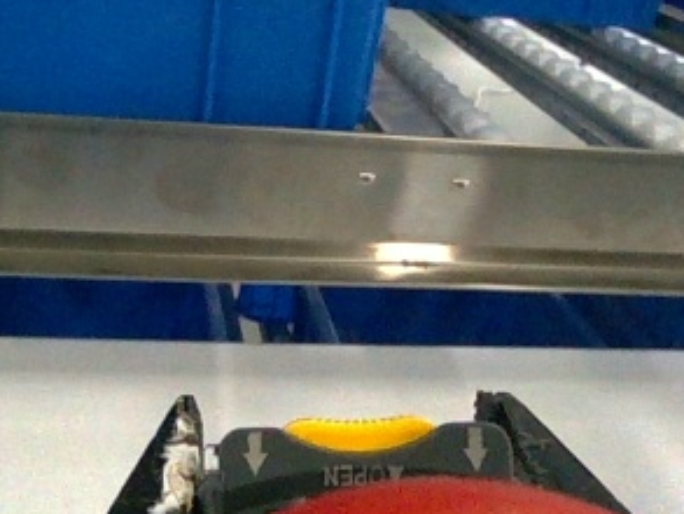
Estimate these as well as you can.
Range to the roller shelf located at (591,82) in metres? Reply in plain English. It's 0.830 meters away.
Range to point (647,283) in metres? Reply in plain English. It's 0.628 meters away.
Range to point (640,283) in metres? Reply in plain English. It's 0.627 meters away.
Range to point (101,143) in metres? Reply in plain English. It's 0.494 meters away.
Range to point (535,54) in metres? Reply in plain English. It's 0.917 meters away.
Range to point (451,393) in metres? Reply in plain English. It's 0.641 meters away.
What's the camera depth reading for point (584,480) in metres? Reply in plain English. Somewhere near 0.087 meters.
